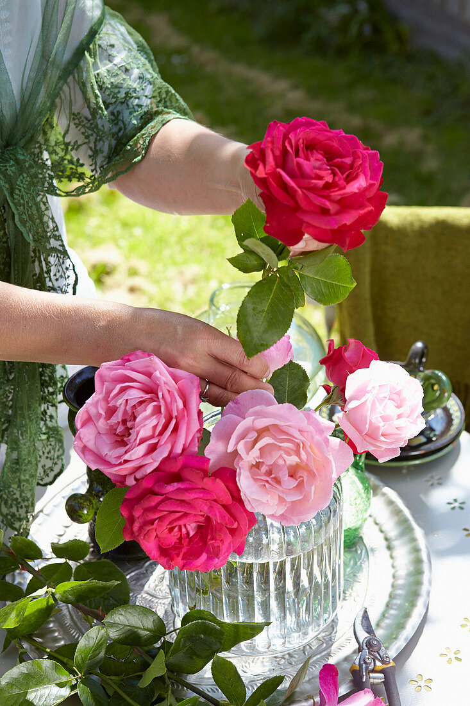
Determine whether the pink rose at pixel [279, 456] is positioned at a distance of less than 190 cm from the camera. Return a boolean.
True

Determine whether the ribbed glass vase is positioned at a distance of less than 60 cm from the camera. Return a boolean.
False

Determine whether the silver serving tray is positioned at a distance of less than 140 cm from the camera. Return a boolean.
True

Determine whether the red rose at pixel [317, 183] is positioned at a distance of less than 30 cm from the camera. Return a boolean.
False

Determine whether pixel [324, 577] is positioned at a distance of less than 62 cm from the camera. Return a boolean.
False

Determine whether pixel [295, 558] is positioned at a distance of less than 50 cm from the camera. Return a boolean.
False

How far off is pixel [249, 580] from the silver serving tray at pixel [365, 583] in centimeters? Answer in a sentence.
The real-world distance between the silver serving tray at pixel [365, 583] and pixel [249, 580] is approximately 16.8 cm.

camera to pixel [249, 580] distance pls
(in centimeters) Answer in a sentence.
The estimated depth of pixel [249, 580] from the camera is 100.8 cm.

